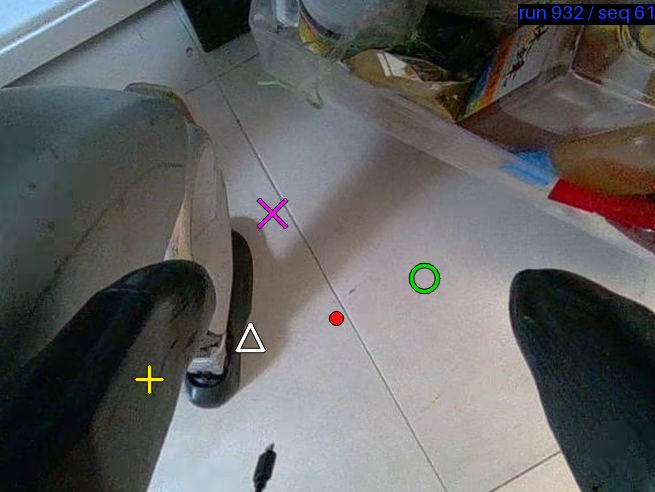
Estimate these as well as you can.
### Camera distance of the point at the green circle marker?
57.4 cm.

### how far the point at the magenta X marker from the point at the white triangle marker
15.6 cm.

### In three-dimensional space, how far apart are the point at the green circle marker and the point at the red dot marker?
11.8 cm.

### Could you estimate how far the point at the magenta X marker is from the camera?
57.7 cm.

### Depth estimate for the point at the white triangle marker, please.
57.6 cm.

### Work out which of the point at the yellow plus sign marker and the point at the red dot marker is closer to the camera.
The point at the yellow plus sign marker.

